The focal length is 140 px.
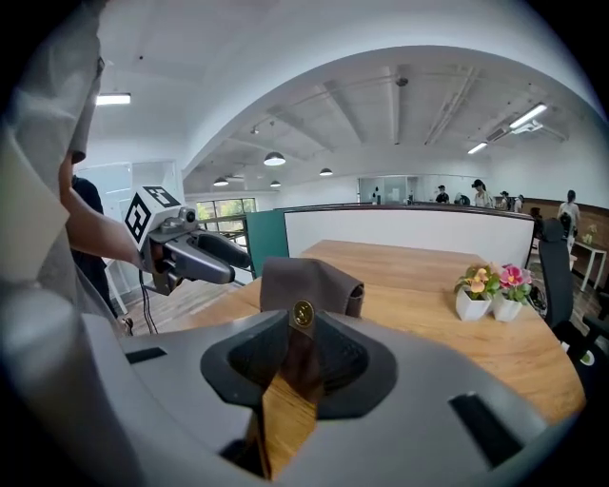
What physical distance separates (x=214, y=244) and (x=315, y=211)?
899mm

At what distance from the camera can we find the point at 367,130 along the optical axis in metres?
4.20

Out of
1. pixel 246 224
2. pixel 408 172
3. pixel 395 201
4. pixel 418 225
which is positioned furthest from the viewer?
pixel 395 201

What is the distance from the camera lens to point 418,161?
14.842 ft

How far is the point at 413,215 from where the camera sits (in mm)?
720

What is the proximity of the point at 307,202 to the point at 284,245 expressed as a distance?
5437 mm

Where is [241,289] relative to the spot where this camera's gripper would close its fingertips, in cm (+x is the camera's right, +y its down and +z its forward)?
(-22.2, 12.0, 36.4)

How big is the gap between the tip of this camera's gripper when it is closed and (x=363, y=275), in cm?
48.0

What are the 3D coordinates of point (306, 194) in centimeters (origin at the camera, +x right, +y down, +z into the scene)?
(4.0, -210.3, 635.6)

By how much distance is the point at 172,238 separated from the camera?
0.16 meters

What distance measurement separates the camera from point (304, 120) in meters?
3.60

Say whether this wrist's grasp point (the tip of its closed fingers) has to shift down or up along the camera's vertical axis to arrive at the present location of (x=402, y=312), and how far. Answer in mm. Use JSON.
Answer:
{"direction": "down", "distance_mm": 134}

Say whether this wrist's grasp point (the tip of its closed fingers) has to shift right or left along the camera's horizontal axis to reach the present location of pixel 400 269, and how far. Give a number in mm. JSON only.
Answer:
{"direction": "right", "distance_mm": 394}

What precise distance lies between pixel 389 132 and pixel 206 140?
5.74m

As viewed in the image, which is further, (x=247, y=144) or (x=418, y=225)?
(x=247, y=144)

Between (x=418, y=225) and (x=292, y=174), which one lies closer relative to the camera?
(x=418, y=225)

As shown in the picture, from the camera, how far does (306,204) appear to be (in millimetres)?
6502

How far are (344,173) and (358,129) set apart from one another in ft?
6.40

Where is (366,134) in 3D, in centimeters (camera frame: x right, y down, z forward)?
(228.9, -400.5, 446.8)

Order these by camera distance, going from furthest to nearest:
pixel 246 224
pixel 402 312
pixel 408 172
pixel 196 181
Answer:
pixel 408 172
pixel 196 181
pixel 246 224
pixel 402 312

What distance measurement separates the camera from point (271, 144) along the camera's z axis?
15.096 ft

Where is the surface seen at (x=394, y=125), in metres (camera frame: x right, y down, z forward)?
(2.753, -3.610, 3.342)

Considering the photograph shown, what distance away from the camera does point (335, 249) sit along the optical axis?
83.5cm

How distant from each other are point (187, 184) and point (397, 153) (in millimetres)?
8246

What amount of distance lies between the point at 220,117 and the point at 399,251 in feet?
8.37

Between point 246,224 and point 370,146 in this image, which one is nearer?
point 246,224

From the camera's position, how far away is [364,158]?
5.40 m
